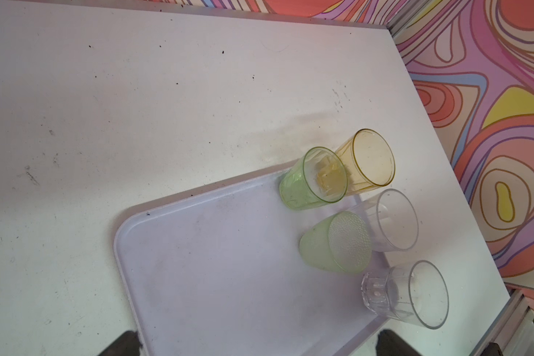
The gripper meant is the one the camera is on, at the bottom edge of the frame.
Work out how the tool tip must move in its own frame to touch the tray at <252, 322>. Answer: 0.1 inches to the left; 6.9 inches down; 6.1 inches forward
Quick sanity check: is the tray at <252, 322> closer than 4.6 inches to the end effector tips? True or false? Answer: false
